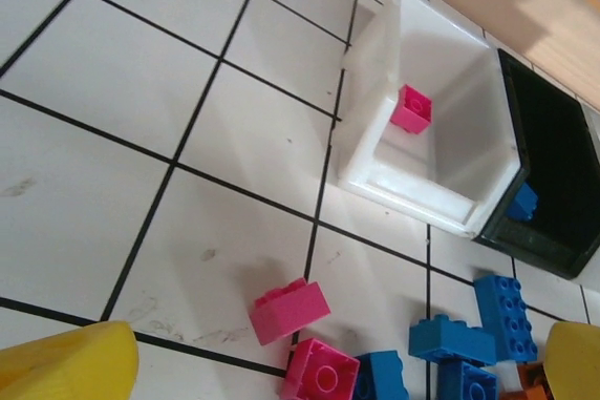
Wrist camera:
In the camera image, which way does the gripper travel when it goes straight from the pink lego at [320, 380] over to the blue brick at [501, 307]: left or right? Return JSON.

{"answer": "right"}

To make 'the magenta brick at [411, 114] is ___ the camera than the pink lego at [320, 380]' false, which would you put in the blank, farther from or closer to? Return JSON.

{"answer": "closer to"}

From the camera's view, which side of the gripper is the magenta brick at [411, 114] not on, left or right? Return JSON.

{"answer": "left"}

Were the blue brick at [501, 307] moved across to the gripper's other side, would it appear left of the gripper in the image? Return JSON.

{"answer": "yes"}

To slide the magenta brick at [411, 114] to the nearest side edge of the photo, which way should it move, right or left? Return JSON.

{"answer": "right"}

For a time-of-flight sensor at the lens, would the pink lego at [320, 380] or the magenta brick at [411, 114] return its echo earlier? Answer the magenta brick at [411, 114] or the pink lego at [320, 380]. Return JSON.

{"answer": "the pink lego"}

